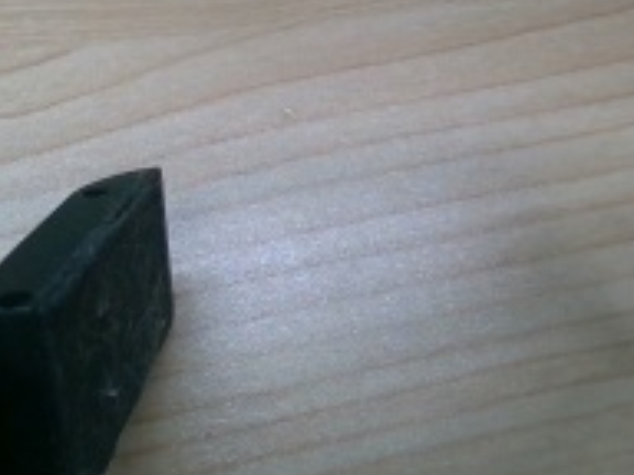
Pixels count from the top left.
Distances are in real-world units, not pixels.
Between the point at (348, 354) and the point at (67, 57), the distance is 7.4 cm.
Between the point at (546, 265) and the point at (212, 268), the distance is 5.3 cm.
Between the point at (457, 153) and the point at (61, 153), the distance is 6.7 cm.
